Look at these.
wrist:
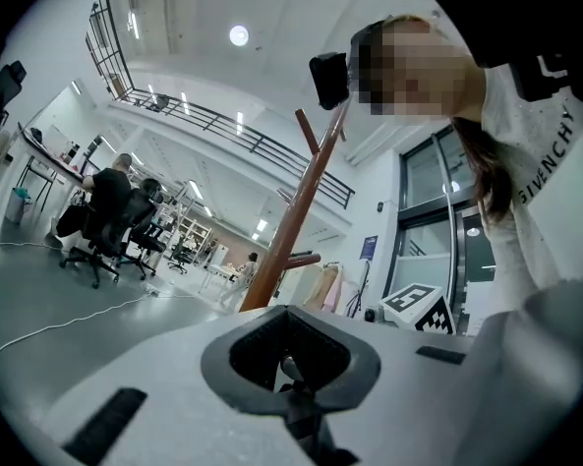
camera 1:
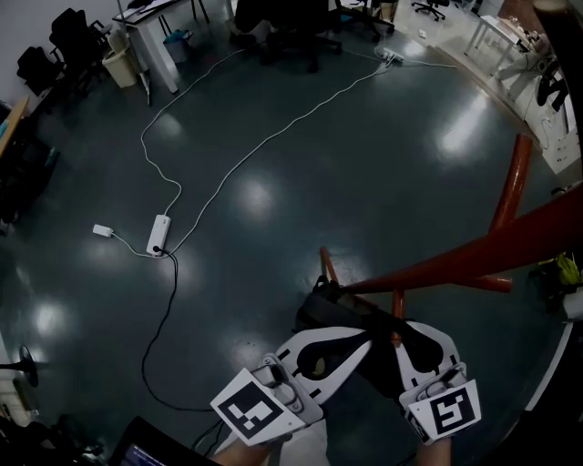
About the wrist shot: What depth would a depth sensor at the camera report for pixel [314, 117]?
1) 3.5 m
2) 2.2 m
1) 3.5 m
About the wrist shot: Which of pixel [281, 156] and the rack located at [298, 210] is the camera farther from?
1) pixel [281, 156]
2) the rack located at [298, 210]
1) pixel [281, 156]
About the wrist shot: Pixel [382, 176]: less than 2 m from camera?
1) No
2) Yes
1) No
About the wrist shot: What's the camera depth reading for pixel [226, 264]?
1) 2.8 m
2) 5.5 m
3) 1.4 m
2) 5.5 m
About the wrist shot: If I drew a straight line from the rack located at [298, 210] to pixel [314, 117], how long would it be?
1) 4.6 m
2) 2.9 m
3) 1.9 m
1) 4.6 m
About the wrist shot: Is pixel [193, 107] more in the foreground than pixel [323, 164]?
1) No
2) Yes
1) No
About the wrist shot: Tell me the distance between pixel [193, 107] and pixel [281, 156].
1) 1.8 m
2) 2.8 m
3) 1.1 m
2) 2.8 m
